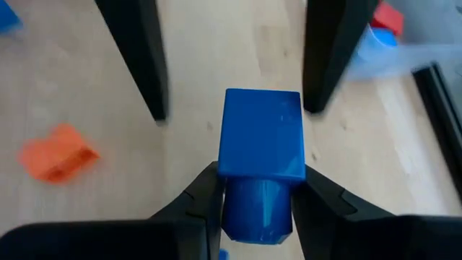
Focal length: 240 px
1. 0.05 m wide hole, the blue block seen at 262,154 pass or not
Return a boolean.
True
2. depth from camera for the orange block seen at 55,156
Roughly 13.5 cm.
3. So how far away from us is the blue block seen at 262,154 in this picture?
Roughly 8.1 cm.
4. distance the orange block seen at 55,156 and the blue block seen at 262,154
Roughly 12.6 cm.
